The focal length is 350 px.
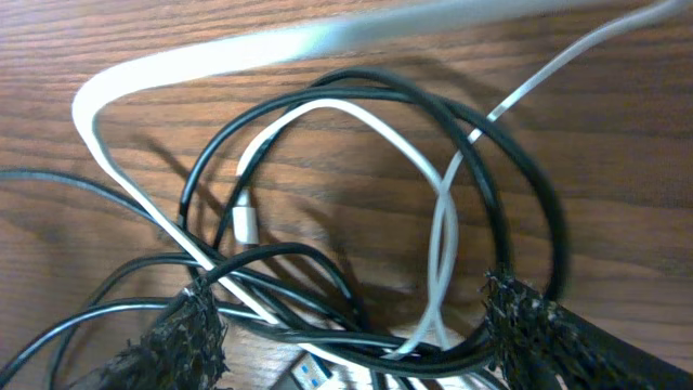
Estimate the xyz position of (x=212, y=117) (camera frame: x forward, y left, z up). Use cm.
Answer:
(17.5, 6.5, 3.8)

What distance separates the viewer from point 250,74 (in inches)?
6.80

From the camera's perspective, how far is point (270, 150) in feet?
0.538

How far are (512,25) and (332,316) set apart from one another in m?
0.139

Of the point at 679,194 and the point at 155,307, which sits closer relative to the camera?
the point at 679,194

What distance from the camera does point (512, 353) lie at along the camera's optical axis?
0.241ft

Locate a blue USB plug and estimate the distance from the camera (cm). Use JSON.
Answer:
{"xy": [314, 373], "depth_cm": 14.3}

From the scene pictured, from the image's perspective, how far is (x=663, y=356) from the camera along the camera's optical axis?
114 mm

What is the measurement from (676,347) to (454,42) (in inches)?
5.24

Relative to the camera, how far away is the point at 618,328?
0.118 meters

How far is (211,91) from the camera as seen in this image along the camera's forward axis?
0.178 meters

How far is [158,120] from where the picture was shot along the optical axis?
0.184 m

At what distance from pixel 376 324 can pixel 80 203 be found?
172 mm

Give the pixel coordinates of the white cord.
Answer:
[440, 206]

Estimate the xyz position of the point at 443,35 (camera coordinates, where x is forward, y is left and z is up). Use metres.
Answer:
(0.149, -0.043, 0.067)

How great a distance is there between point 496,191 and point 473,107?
35 mm

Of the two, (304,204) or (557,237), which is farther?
(304,204)

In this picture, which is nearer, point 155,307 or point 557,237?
point 557,237

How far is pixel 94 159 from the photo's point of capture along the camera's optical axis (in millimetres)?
193
